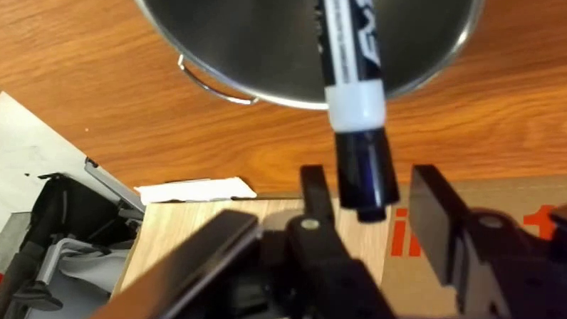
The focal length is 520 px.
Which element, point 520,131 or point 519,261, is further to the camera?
point 520,131

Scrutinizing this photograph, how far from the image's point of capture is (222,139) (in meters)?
0.34

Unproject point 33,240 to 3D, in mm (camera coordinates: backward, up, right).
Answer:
(-2221, -340, -1056)

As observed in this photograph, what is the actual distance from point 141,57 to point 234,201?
15.2 cm

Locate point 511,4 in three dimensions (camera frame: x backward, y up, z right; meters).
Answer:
(-0.199, 0.060, 0.088)

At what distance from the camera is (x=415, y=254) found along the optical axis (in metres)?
0.30

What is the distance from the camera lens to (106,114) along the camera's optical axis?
13.89 inches

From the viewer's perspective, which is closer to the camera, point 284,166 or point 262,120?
point 262,120

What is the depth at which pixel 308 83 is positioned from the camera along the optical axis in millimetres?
177

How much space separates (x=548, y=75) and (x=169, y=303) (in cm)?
19.5

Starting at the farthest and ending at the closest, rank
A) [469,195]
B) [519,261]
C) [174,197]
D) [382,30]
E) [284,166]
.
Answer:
[174,197], [284,166], [469,195], [382,30], [519,261]

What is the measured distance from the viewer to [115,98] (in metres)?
0.33

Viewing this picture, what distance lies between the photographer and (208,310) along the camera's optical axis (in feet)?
0.35

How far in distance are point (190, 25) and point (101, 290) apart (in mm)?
1907

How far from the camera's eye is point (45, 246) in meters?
2.11

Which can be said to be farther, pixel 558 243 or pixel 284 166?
pixel 284 166

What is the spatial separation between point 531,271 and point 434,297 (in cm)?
19.7

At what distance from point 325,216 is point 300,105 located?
0.06 m

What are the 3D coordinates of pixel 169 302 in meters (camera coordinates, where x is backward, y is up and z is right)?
(-0.098, -0.027, -0.021)

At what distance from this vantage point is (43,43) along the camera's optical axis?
0.992 ft

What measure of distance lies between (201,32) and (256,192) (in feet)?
0.74

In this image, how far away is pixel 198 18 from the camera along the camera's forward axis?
173 millimetres

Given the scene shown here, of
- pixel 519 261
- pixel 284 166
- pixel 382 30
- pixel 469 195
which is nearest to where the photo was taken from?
pixel 519 261
